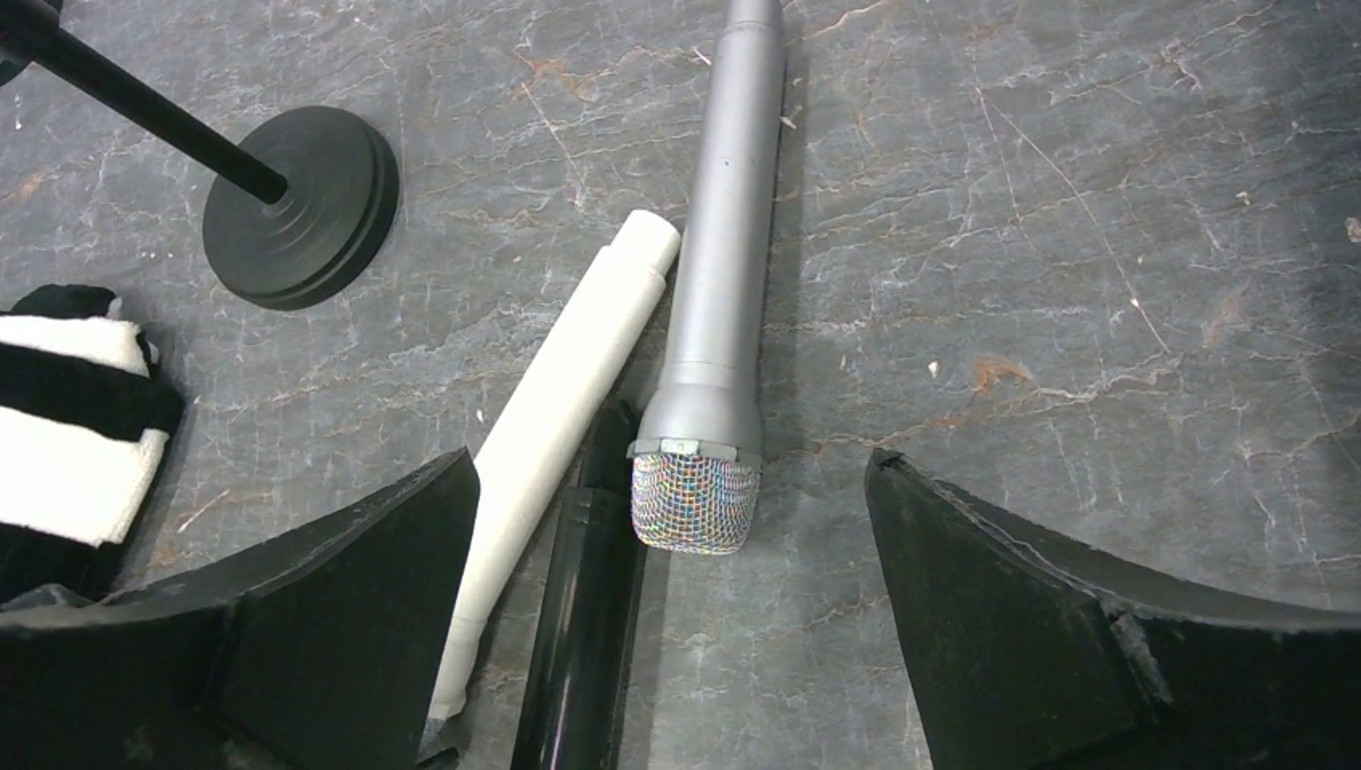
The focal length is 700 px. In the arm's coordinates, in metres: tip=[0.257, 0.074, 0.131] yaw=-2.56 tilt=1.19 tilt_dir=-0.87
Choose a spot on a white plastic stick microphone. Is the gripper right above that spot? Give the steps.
White plastic stick microphone: pixel (541, 425)
Spot straight below the gripper: (744, 508)
Error right in the picture ~ -0.078 m
Error up in the picture ~ 0.034 m
Picture right, in the arm's axes = (cos(yaw), sin(yaw)) = (cos(-2.56), sin(-2.56)) = (-0.836, -0.549)
Picture up, in the arm's axes = (-sin(yaw), cos(yaw)) = (0.549, -0.836)
Move = error right * picture right + error up * picture up = -0.078 * (-0.836, -0.549) + 0.034 * (0.549, -0.836) = (0.084, 0.014) m
Target = tip + move = (0.257, 0.074) + (0.084, 0.014) = (0.341, 0.088) m
Distance to move = sqrt(0.084**2 + 0.014**2) = 0.085 m
Lined up (within 0.02 m)? 0.085 >= 0.02, so no
